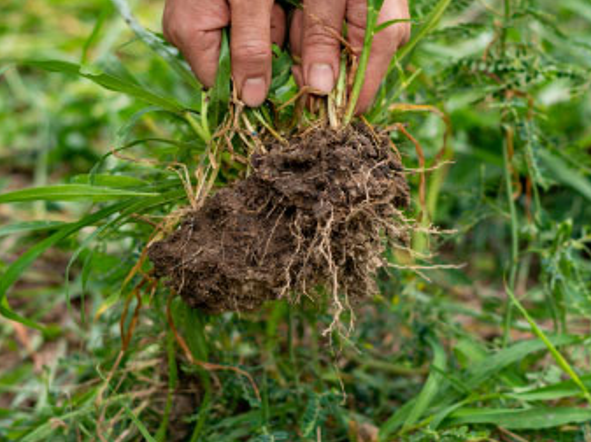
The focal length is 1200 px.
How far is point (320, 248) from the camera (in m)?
0.722
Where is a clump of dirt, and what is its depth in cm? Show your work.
Location: (291, 225)
Opposite edges: (167, 283), (402, 172)
Apparent size = √((402 - 167)² + (283 - 172)²) = 260 px
Actual size ≈ 16.0 cm
Distance from the camera = focal length × actual size / apparent size = 1200 × 16.0 / 260 = 73.8 cm
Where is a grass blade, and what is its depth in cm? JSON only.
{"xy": [523, 418], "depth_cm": 79.0}
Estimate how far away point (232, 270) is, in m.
0.727
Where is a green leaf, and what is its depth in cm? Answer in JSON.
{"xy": [7, 199], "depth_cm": 72.1}
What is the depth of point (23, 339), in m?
1.005
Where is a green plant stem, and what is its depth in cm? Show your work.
Location: (512, 228)
Opposite edges: (505, 344), (509, 130)
Apparent size = √((509 - 505)² + (344 - 130)²) = 214 px
Actual size ≈ 15.0 cm
Distance from the camera = focal length × actual size / apparent size = 1200 × 15.0 / 214 = 84.1 cm
